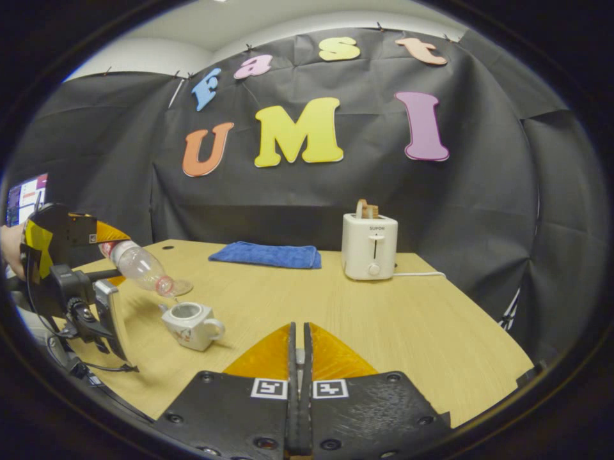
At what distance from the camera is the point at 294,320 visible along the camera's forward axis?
11.95 inches

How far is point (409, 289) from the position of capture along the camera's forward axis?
0.40 metres

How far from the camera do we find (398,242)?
65.6 cm

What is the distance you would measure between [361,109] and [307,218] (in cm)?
49.5

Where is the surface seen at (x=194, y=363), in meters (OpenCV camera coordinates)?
(-0.140, 0.188, 0.172)

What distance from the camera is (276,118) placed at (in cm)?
70.8

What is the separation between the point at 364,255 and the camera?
0.45 meters

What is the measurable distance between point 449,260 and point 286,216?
0.62 m

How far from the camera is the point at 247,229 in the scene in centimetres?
80.2

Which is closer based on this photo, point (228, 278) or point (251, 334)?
point (251, 334)

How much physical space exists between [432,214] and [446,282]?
0.896 feet

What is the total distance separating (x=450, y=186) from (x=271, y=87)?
2.812 feet

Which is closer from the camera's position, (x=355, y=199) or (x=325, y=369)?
(x=325, y=369)

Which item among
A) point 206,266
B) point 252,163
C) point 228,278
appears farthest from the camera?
point 252,163

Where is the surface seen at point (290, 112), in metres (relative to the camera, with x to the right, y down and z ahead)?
(-0.062, -0.529, 0.681)

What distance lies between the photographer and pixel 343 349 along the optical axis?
9.6 centimetres

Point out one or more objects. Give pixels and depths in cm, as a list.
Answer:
- toaster [369, 246]: 44.4 cm
- blue cloth [266, 254]: 62.8 cm

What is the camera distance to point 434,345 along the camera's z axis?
19.7 centimetres
